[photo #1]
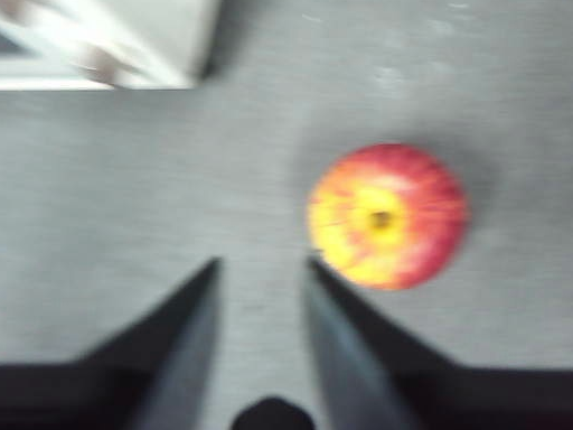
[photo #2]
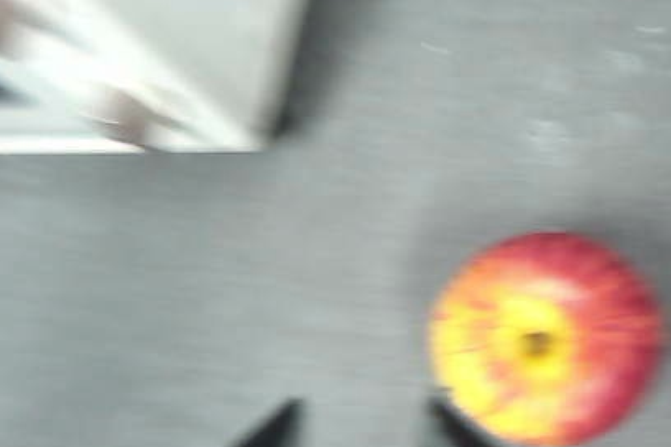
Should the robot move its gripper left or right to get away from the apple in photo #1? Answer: Left.
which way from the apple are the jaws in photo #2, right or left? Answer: Left.
